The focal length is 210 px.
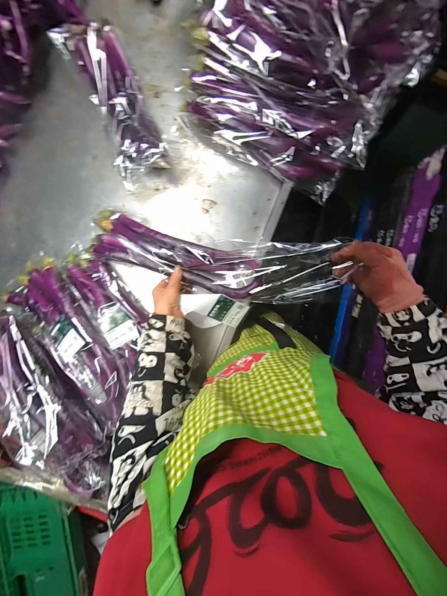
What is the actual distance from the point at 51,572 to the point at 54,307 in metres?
0.732

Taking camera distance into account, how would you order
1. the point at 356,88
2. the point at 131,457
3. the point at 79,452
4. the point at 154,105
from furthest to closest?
the point at 154,105 > the point at 79,452 > the point at 356,88 > the point at 131,457

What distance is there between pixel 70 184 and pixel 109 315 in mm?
325

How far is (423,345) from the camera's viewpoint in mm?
318

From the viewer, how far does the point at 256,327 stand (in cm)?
52.7

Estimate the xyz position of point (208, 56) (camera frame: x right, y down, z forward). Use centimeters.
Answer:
(-3.0, -47.9, 41.7)

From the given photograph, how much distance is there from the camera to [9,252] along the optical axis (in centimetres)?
50.5

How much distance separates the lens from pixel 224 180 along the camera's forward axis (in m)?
0.505

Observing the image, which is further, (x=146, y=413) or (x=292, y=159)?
(x=292, y=159)

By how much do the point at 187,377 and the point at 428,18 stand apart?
0.765m

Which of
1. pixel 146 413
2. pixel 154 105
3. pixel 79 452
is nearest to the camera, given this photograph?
pixel 146 413

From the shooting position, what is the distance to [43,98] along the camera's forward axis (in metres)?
0.518

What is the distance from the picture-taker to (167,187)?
50.9 cm

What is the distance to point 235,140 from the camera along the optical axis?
478 mm

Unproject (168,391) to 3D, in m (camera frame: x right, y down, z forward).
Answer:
(-0.093, 0.160, 0.357)

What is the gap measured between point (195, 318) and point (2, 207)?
1.781ft

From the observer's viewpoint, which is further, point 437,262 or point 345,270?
point 437,262

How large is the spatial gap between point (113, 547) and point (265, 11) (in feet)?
2.552

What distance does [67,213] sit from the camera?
0.506 metres

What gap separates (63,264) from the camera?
1.551 feet

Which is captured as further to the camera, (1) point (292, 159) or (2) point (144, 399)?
(1) point (292, 159)

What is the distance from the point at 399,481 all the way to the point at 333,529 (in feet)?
0.198

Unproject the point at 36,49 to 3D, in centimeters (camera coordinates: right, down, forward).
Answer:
(-44.9, -59.5, 50.3)
